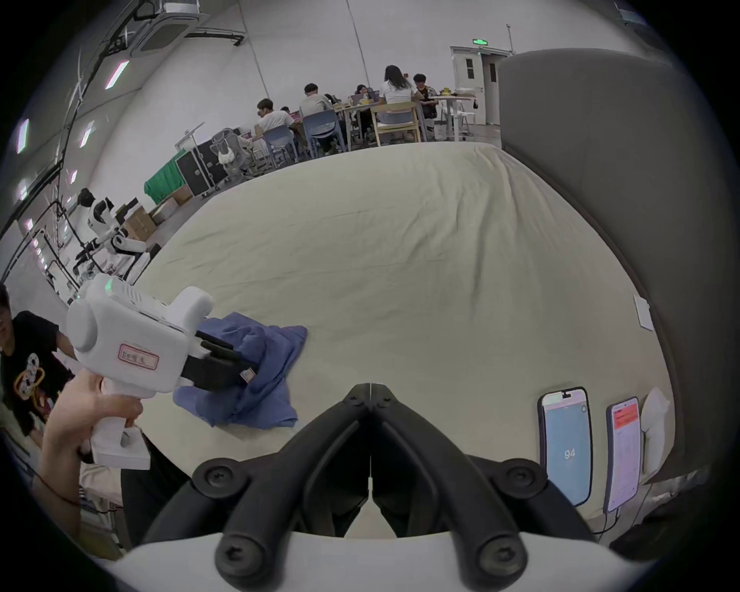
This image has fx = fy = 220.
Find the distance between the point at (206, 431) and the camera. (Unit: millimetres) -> Looks like 244 millimetres.
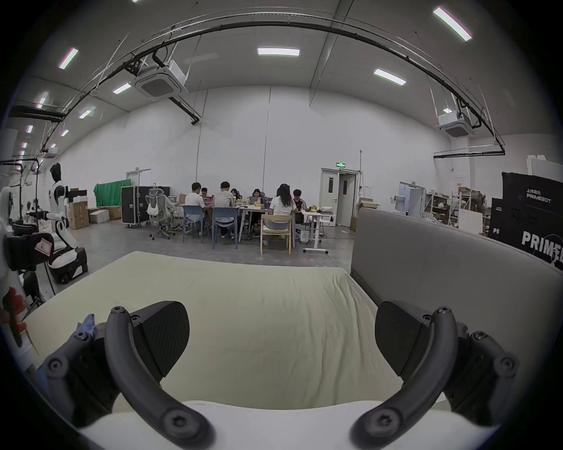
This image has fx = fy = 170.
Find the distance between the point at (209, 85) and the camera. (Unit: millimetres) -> Looks like 4615 millimetres.
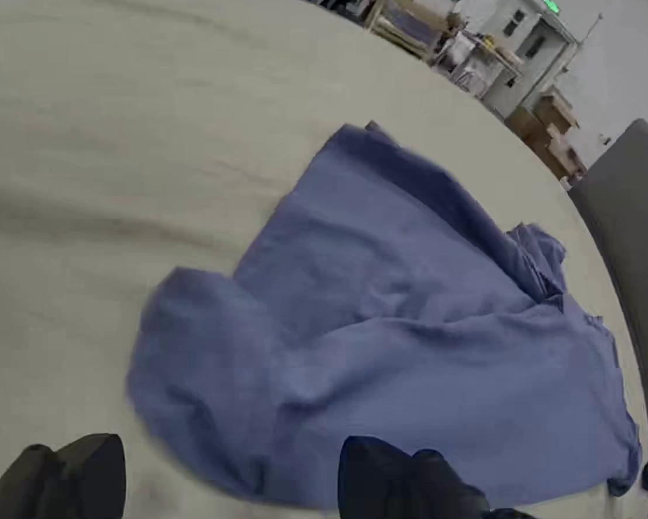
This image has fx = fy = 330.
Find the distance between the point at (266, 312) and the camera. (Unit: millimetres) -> Looks like 181 millimetres.
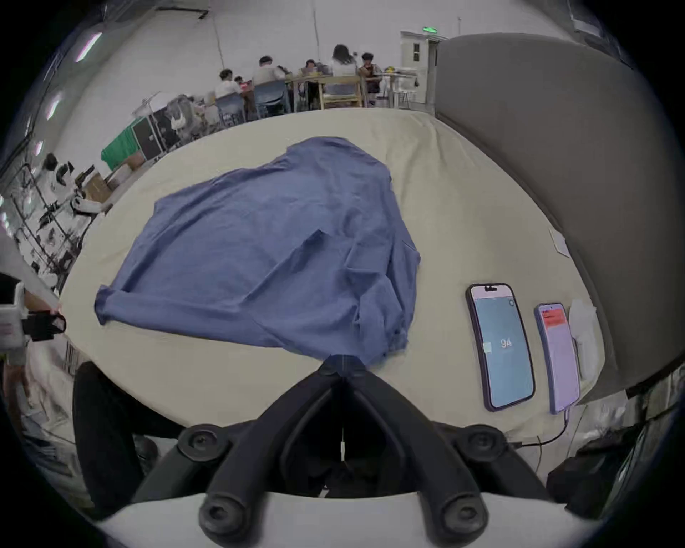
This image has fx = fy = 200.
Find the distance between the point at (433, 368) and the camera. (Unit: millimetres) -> Looks like 190 millimetres.
